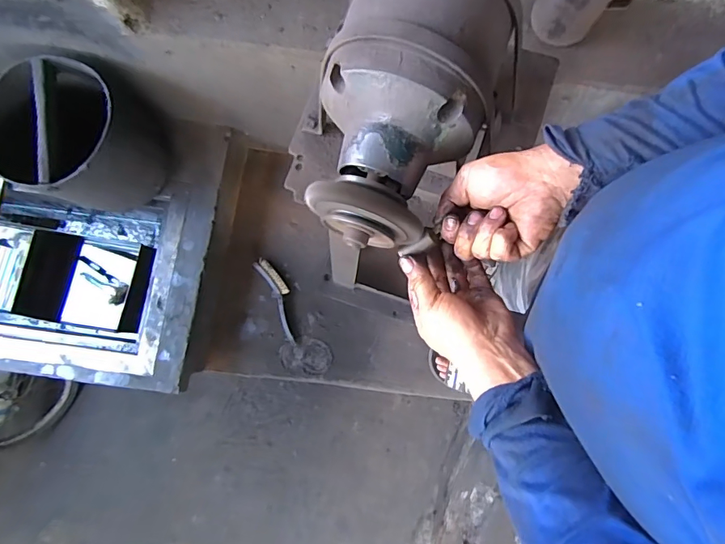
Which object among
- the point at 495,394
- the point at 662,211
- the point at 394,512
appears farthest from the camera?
the point at 394,512

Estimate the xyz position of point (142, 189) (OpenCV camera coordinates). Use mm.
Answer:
(-581, -220, 1225)

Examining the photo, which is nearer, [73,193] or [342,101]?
[342,101]

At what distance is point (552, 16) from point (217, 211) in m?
0.926

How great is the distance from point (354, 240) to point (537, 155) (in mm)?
179

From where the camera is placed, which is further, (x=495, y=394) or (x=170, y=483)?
(x=170, y=483)

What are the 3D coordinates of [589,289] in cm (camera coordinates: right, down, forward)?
(14.1, 1.1, 27.1)

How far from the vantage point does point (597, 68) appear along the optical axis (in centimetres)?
84.5

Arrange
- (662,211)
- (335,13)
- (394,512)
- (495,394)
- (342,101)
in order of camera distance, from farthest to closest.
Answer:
(394,512) → (335,13) → (342,101) → (495,394) → (662,211)

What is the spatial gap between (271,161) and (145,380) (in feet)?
2.388

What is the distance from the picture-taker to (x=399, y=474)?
6.563 feet

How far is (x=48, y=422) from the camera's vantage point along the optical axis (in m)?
2.091

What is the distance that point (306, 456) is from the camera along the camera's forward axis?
2.026m

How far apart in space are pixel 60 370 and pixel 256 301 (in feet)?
1.712

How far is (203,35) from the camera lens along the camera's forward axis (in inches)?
36.28

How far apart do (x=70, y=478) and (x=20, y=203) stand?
128.5 centimetres

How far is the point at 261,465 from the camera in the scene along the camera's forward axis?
203.7 cm

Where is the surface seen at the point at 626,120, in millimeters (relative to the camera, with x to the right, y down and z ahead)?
(209, -120, 344)

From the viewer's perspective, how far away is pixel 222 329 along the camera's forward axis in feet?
4.419

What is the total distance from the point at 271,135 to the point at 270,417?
130.2 cm

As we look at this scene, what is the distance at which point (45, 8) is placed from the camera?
2.993ft

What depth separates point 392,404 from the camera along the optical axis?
6.781 feet

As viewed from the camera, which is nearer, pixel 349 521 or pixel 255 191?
pixel 255 191
